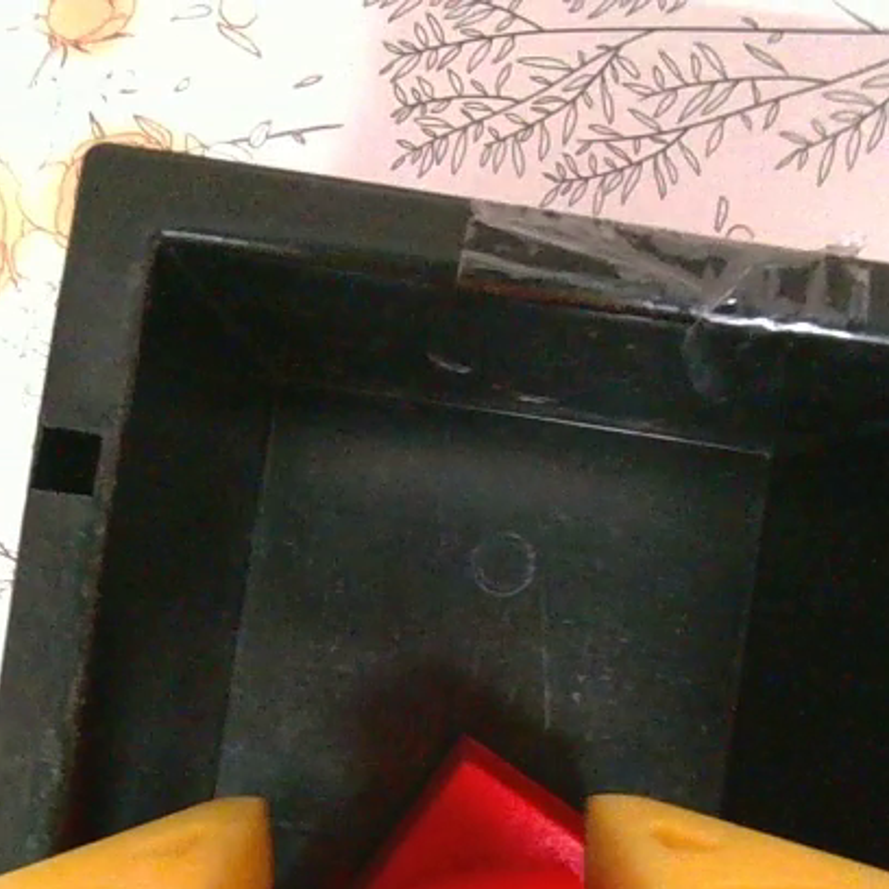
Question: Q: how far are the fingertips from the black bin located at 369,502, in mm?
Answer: About 84 millimeters

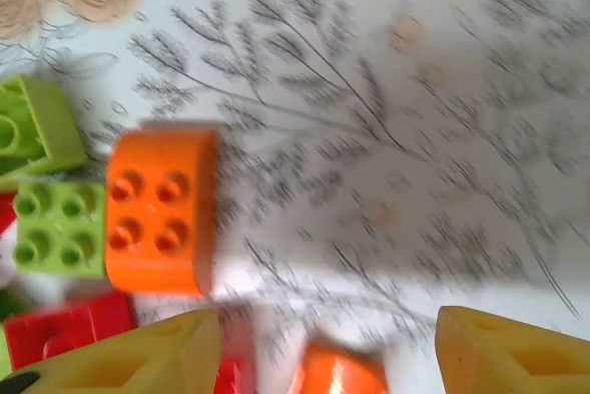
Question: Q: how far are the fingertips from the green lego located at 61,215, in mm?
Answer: About 99 millimeters

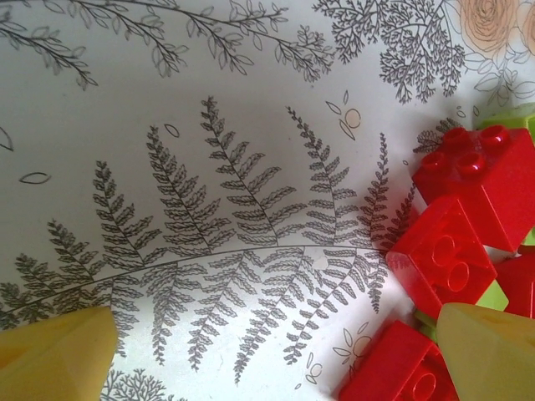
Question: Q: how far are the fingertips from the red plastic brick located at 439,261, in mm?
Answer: About 73 millimeters

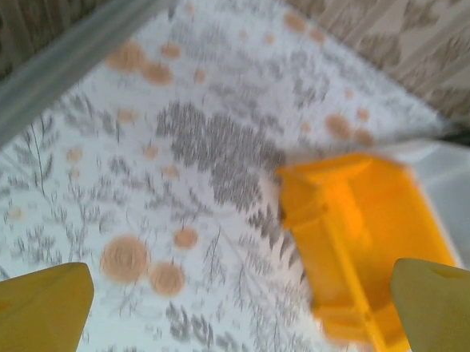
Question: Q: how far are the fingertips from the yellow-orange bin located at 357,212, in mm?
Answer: About 310 millimeters

